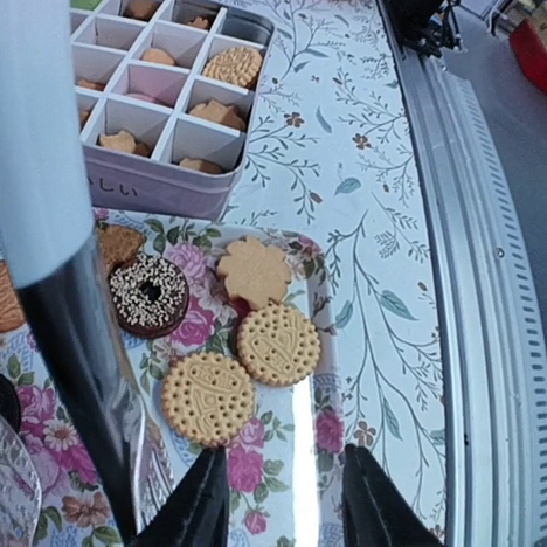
The sideways direction that takes the gripper toward the small pale cookie at (208, 401) is left.
Considering only the image's vertical axis, the way the floral tray at (283, 458) lies from the golden round biscuit at (278, 341) is down.
